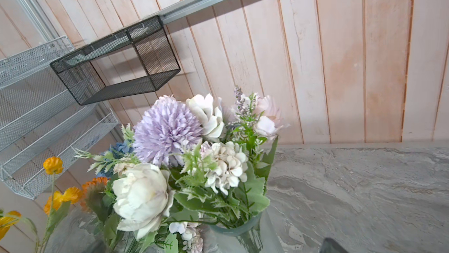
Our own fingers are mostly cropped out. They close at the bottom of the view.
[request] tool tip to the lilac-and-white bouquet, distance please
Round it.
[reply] Around 3 inches to the lilac-and-white bouquet.
